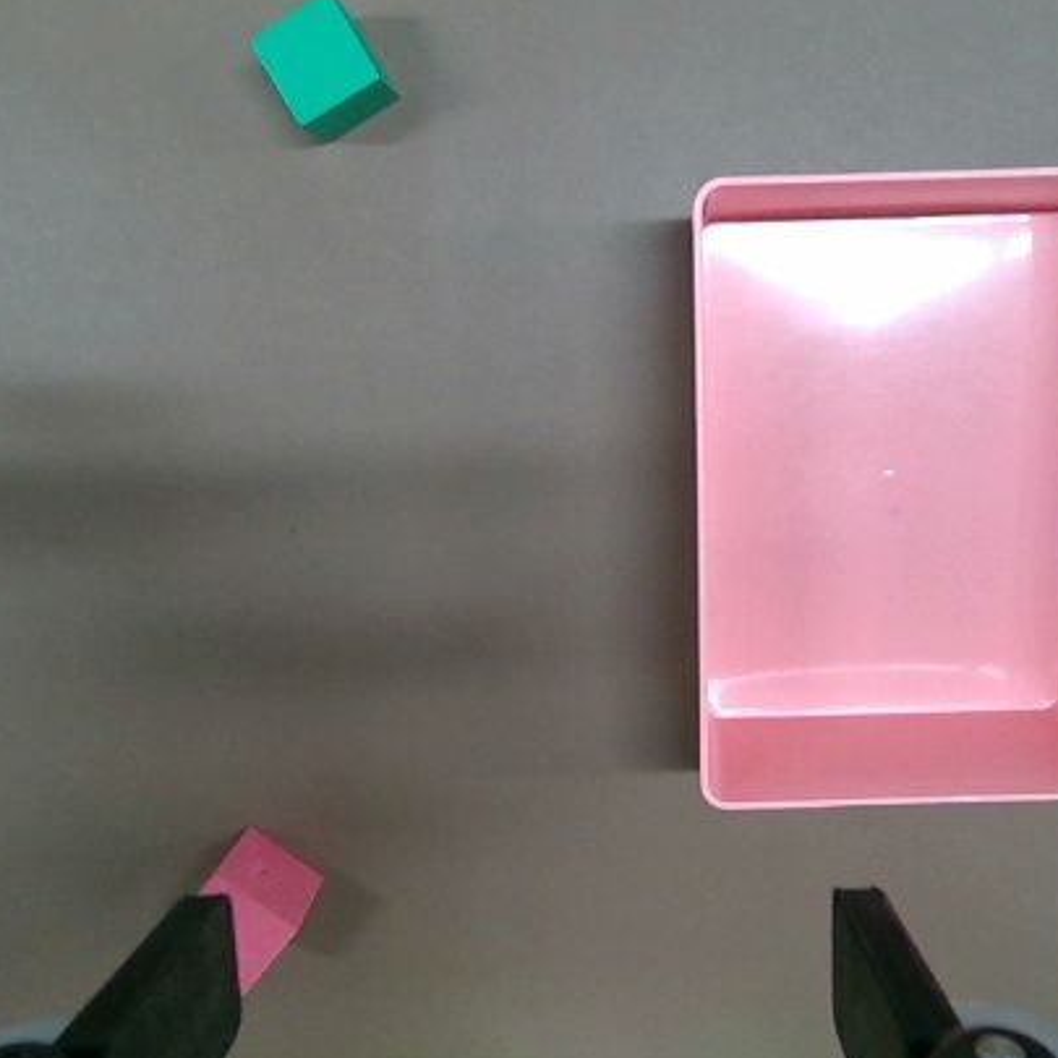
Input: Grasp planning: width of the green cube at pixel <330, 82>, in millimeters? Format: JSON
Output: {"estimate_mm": 49}
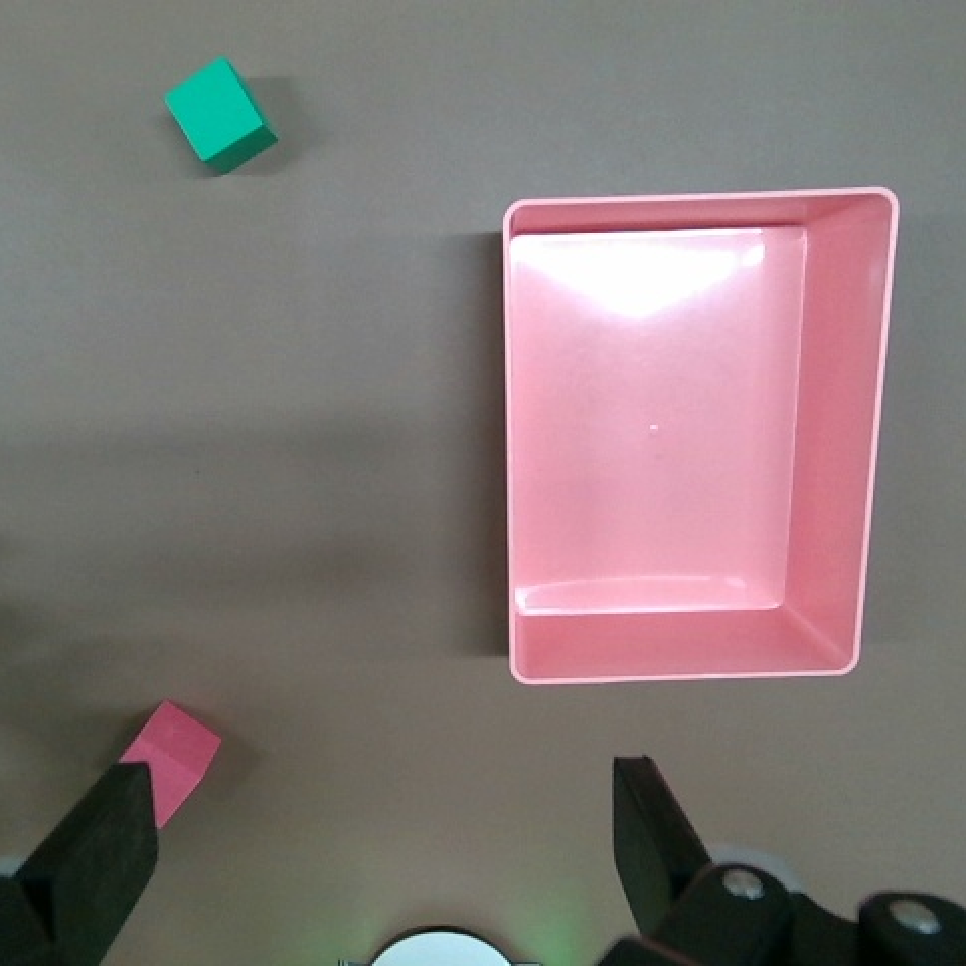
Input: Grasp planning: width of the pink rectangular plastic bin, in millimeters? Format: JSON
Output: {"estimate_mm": 252}
